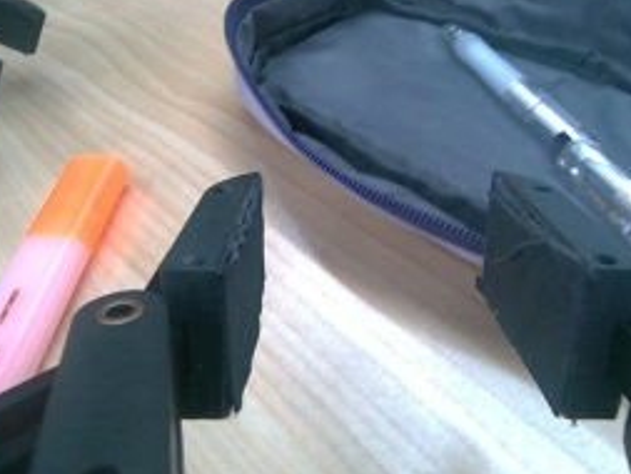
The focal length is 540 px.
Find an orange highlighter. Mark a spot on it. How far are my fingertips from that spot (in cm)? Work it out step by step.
Where the fingertips would meet: at (373, 215), depth: about 11.2 cm
Orange highlighter: at (6, 343), depth: about 16.4 cm
Forward = object depth - fingertip depth = 16.4 - 11.2 = 5.2 cm
Right of the fingertips: about -10.7 cm
Down from the fingertips: about 4.2 cm
Distance = sqrt(forward^2 + right^2 + down^2) = sqrt(5.2^2 + (-10.7)^2 + 4.2^2) = 12.6 cm
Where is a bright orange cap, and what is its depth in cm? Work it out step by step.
Location: (73, 215)
Edge pixels: (56, 189), (108, 213)
Size in the image = sqrt((108 - 56)^2 + (213 - 189)^2) = 57 px
True size: about 2.2 cm
Depth = focal length * true size / size in the image = 540 * 2.2 / 57 = 20.8 cm
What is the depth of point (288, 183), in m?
0.211
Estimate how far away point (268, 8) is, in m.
0.234
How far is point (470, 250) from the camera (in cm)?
14.3
